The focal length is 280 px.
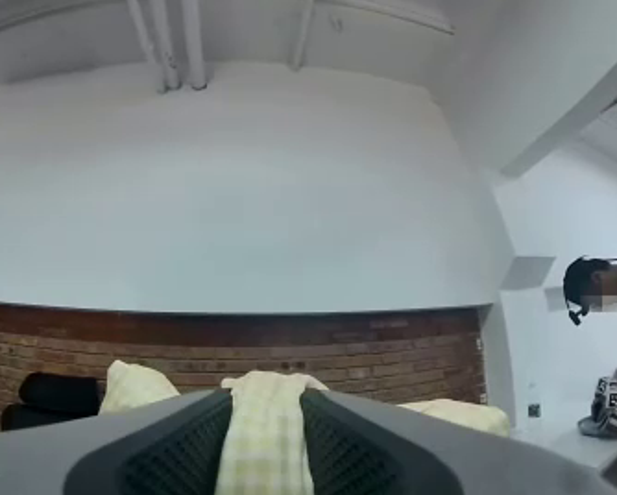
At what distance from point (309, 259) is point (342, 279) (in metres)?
0.180

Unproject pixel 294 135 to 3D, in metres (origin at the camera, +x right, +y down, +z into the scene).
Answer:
(-0.070, -0.630, 1.512)

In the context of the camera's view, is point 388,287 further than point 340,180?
No

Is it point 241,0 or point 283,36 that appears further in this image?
point 283,36

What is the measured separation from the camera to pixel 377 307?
1273mm

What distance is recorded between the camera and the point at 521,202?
4.819ft

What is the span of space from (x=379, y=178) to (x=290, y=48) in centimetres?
107.4

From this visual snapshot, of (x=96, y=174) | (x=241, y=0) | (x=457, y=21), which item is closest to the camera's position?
(x=96, y=174)

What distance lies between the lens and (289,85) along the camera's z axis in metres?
1.659

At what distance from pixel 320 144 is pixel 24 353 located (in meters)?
1.928

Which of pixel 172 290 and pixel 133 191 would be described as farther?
pixel 133 191

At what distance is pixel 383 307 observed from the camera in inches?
50.30

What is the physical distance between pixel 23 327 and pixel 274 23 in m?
2.250

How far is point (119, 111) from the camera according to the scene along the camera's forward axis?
1338mm

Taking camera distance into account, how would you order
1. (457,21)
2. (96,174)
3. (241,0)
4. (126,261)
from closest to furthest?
(126,261) → (96,174) → (241,0) → (457,21)

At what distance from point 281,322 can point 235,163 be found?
2.723ft

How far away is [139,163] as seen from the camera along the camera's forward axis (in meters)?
1.252

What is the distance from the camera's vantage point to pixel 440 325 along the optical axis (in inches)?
56.76

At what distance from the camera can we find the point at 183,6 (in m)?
1.043

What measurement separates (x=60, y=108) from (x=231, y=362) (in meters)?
1.887

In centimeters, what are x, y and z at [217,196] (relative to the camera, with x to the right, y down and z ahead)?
(-43.6, -24.8, 128.1)

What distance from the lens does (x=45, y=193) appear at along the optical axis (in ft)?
3.539

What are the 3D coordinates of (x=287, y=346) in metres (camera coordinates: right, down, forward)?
(-0.093, 0.457, 1.237)
